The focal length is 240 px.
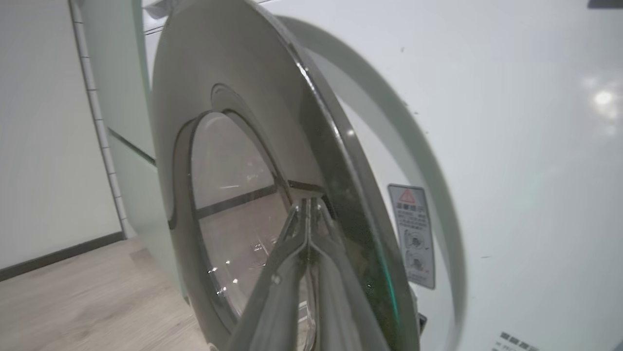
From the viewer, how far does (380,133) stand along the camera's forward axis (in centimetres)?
16.8

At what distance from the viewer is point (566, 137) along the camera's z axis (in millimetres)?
101

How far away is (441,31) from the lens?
13.0 centimetres

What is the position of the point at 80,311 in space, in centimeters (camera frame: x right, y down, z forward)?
(-67.4, 40.5, 66.6)

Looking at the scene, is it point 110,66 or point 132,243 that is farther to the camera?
point 132,243

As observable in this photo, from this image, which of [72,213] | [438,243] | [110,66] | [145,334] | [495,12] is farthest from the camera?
[72,213]

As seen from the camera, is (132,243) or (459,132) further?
(132,243)

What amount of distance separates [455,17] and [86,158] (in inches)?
45.71

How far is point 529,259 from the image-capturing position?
0.12 m

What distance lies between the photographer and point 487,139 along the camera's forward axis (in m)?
0.12

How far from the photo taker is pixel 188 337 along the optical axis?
0.63 metres

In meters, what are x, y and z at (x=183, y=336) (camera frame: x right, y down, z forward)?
(-0.344, 0.443, 0.636)

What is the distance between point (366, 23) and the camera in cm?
15.4

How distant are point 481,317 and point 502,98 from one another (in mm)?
132

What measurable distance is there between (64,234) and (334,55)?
124.5cm

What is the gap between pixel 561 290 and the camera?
11.3cm

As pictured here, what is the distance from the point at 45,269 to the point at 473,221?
49.82 inches

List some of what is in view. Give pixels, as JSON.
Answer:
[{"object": "door", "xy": [233, 97]}]
